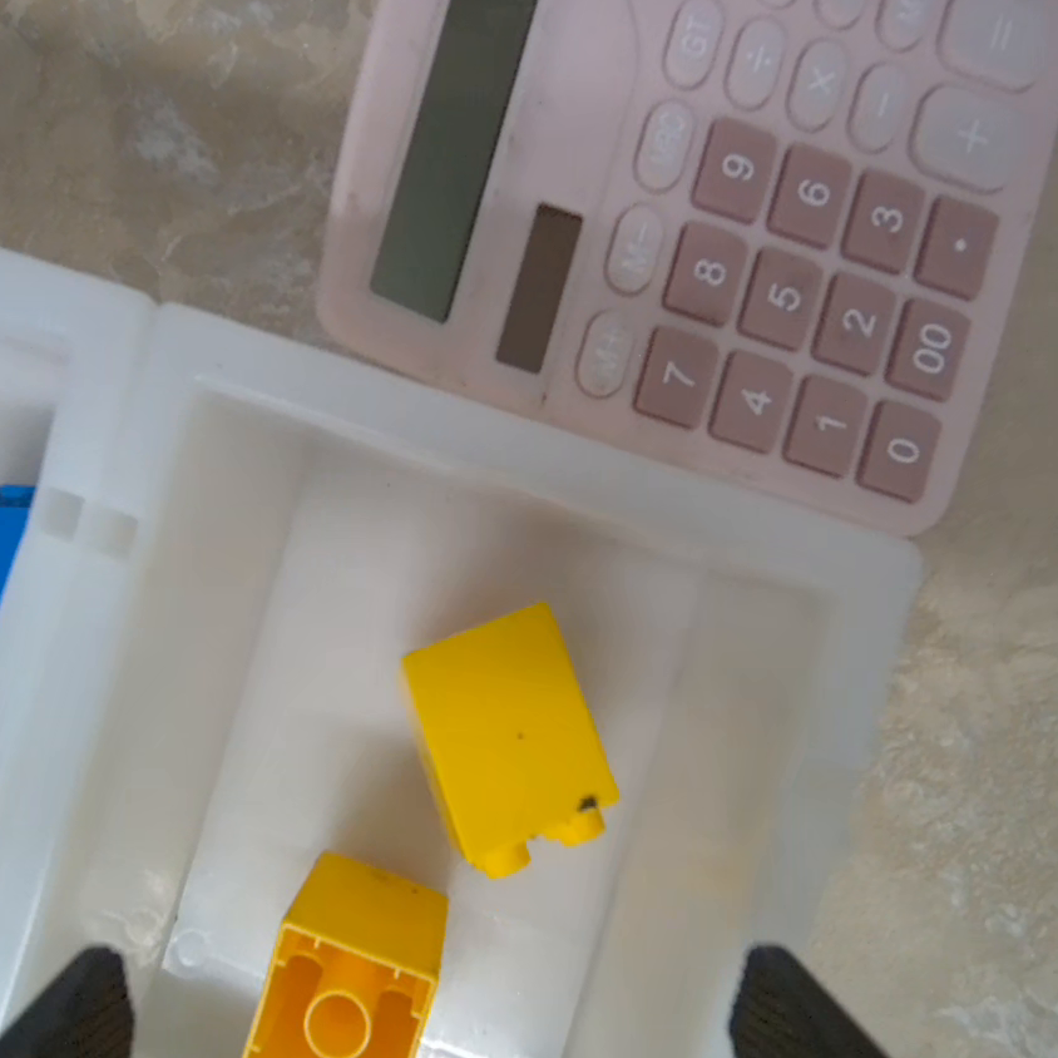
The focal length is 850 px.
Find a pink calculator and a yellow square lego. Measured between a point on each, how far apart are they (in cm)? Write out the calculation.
Pink calculator: pixel (692, 164), depth ≈ 18.1 cm
Yellow square lego: pixel (500, 707), depth ≈ 17.0 cm
Offset across the image ≈ 11.4 cm
Depth offset = 18.1 − 17.0 = 1.1 cm
Total distance = √(offset across the image² + depth offset²) = √(11.4² + 1.1²) = 11.5 cm
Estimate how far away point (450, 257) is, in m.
0.18
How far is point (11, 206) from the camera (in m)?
0.22
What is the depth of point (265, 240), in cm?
21.3
